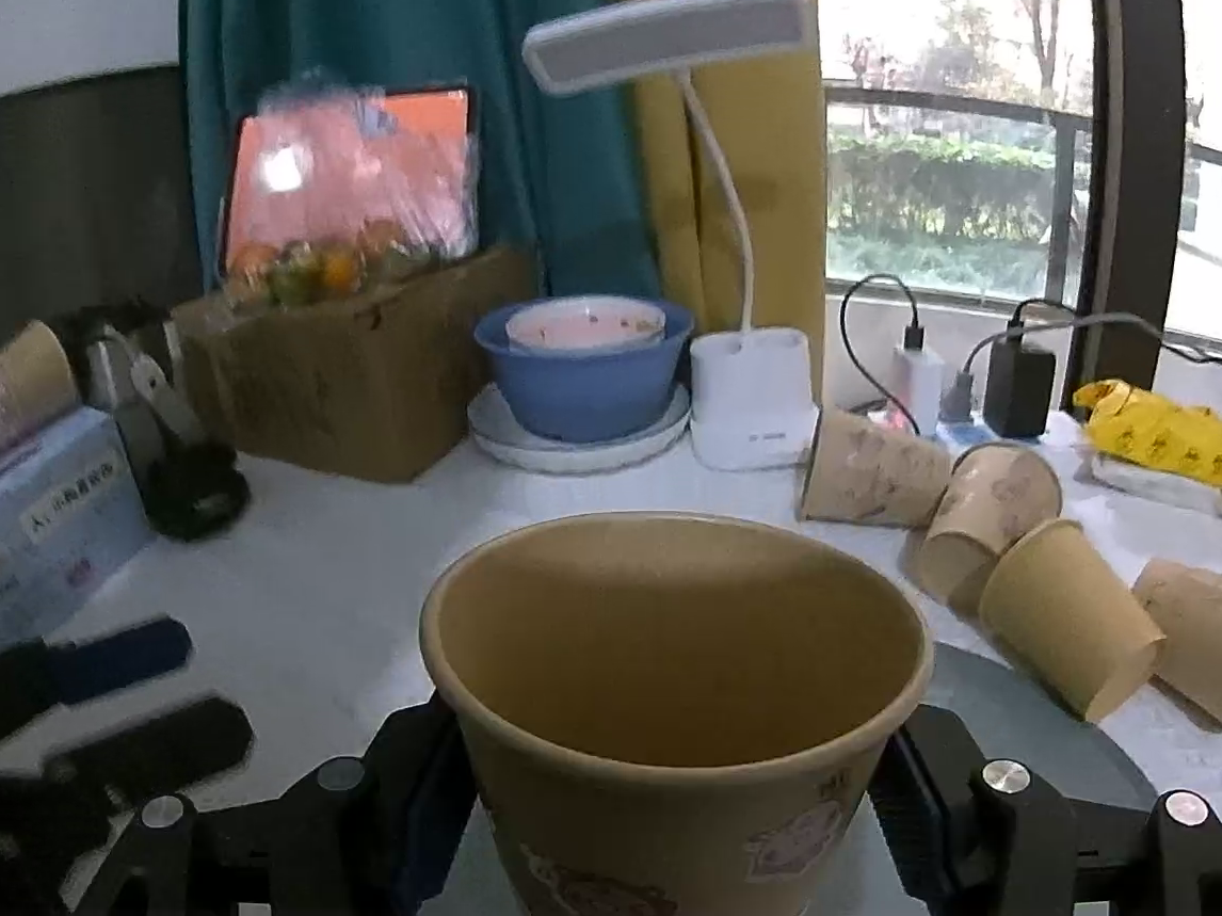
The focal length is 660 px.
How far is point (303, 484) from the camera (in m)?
0.448
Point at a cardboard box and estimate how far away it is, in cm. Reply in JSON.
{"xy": [362, 373], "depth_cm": 40.1}
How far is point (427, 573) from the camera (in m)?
0.361
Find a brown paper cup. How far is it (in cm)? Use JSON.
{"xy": [676, 736], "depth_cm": 12.6}
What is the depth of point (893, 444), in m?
0.375
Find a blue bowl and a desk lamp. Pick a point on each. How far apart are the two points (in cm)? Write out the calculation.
Blue bowl: pixel (585, 373), depth ≈ 43.4 cm
Desk lamp: pixel (751, 405), depth ≈ 48.8 cm
Offset in the image plane ≈ 11.7 cm
Depth offset = 48.8 - 43.4 = 5.4 cm
Straight-line distance = sqrt(offset in the image plane^2 + depth offset^2) = sqrt(11.7^2 + 5.4^2) = 12.9 cm
